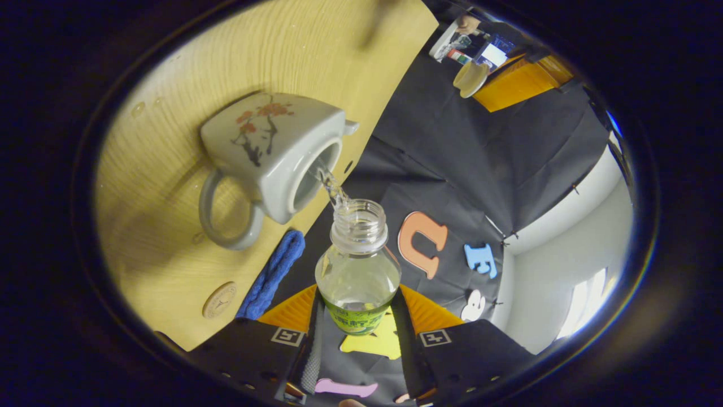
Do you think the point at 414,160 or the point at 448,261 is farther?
the point at 414,160

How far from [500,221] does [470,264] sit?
2.384 ft

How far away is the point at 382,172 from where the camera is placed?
1021 millimetres

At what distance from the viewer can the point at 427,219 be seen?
1.006m

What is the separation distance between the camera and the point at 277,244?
1.045ft

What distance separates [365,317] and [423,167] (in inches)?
46.05

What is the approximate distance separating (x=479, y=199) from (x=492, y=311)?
1065 millimetres

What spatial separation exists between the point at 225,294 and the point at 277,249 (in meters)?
0.153

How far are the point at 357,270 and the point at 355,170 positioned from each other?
89.2 centimetres

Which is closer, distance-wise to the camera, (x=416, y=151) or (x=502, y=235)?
(x=416, y=151)

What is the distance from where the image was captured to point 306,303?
0.099m

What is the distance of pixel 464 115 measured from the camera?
27.68 inches

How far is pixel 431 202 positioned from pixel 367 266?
1066 mm

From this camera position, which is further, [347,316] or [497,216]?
[497,216]

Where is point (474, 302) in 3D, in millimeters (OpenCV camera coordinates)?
(738, 706, 875)

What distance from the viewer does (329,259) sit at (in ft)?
0.349

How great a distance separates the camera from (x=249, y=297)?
23.6 cm

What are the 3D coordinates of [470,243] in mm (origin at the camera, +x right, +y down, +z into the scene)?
(758, 282, 1102)

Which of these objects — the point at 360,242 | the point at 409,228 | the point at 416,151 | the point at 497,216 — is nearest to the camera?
the point at 360,242

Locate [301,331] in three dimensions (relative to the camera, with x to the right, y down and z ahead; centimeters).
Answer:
(-3.0, 6.8, 6.5)

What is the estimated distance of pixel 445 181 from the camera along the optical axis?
1.220 metres

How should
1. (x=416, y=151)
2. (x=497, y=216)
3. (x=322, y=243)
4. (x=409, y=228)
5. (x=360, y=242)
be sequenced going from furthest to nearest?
(x=497, y=216) → (x=416, y=151) → (x=409, y=228) → (x=322, y=243) → (x=360, y=242)

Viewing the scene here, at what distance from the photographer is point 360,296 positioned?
0.099 m
